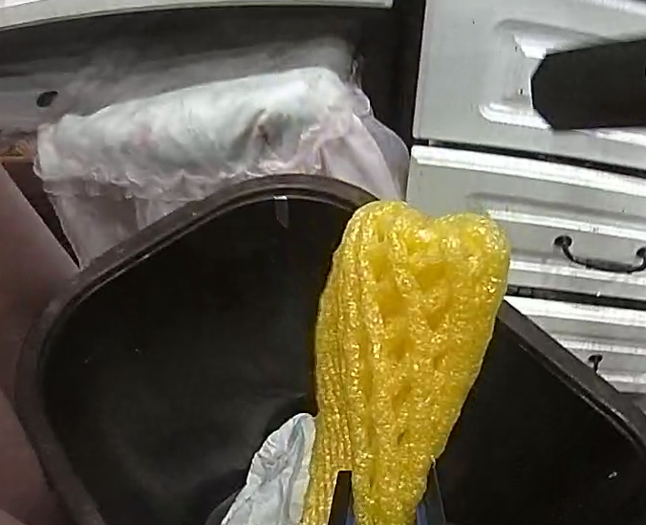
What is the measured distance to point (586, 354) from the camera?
670 millimetres

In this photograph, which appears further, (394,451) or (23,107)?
(23,107)

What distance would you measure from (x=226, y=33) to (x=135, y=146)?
0.165 m

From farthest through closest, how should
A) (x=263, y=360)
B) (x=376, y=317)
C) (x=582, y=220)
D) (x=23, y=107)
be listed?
(x=23, y=107)
(x=582, y=220)
(x=263, y=360)
(x=376, y=317)

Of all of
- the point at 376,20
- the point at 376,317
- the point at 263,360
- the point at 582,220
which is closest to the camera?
the point at 376,317

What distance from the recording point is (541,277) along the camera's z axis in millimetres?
613

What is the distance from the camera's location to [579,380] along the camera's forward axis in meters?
0.236

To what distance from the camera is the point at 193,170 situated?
533mm

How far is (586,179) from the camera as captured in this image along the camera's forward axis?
51.0 centimetres

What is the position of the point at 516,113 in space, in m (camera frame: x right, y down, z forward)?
(0.168, -0.136, 0.491)

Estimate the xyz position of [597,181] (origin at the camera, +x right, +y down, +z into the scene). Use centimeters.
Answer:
(25.6, -8.3, 50.9)

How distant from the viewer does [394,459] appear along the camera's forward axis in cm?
9.3

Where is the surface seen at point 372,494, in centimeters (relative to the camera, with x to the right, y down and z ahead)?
(0.8, 4.0, 9.5)

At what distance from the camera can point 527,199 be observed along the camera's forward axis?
1.773 feet

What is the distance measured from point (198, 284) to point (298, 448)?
180 mm

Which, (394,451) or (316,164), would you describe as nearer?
(394,451)

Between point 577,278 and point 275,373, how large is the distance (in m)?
0.364

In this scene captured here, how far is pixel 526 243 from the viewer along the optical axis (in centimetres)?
57.8

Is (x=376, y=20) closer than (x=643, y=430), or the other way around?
(x=643, y=430)

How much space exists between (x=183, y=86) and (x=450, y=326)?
510mm

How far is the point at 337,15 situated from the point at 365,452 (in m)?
0.510

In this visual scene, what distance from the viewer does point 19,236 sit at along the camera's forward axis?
0.272 m

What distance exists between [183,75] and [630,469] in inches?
20.33
